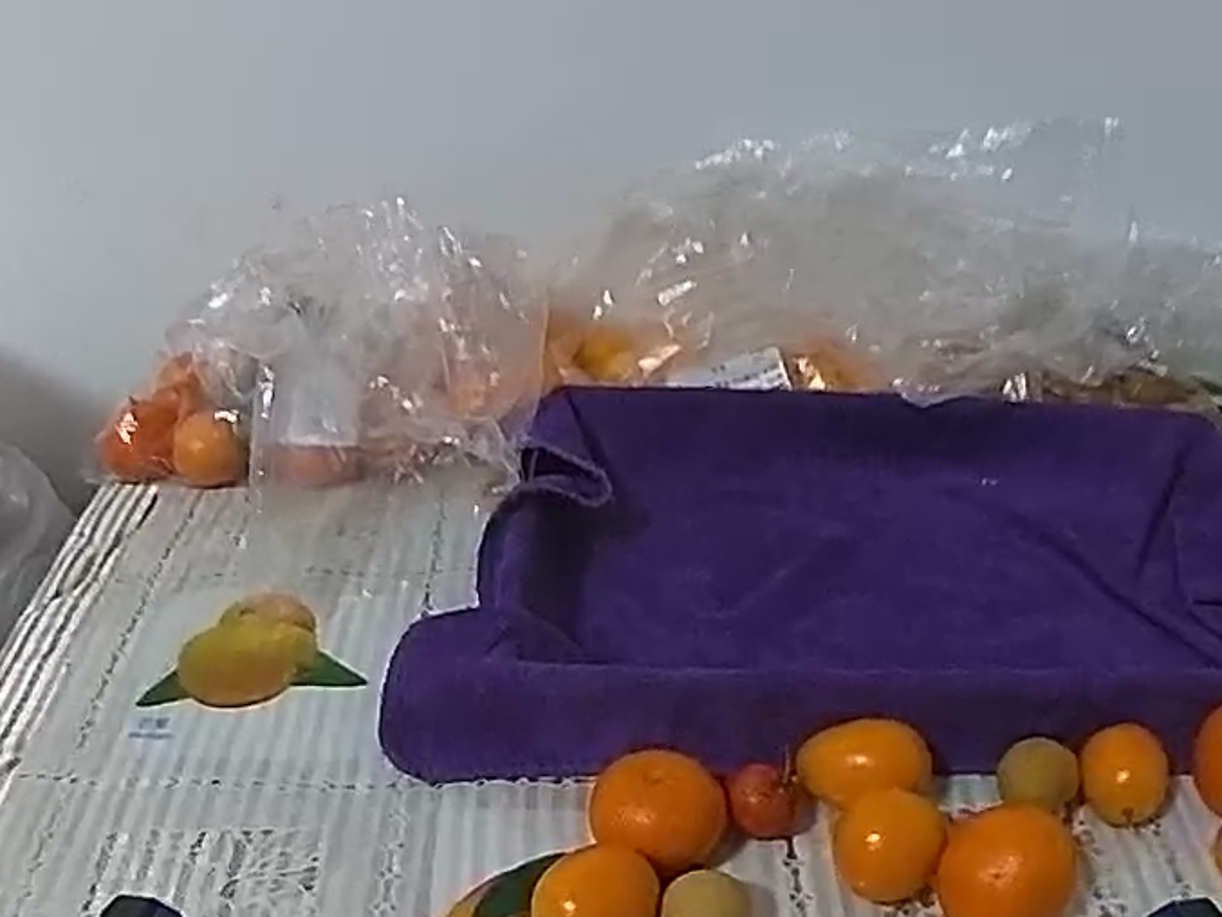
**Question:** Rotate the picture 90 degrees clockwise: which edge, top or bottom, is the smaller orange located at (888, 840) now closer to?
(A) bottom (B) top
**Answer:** A

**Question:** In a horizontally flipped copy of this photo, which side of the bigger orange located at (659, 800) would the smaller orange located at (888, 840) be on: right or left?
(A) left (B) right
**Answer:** A

